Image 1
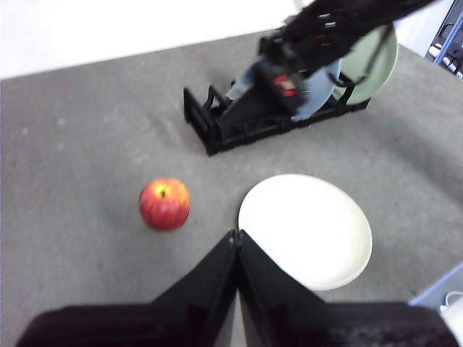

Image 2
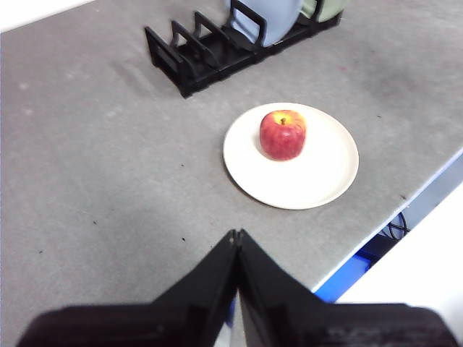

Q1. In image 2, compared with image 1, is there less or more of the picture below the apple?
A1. more

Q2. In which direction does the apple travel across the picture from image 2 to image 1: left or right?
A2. left

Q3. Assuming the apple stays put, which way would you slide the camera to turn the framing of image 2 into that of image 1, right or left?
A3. right

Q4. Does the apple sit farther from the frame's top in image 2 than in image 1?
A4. no

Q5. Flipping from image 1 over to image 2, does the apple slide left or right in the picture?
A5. right

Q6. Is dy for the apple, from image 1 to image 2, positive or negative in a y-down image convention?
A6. negative

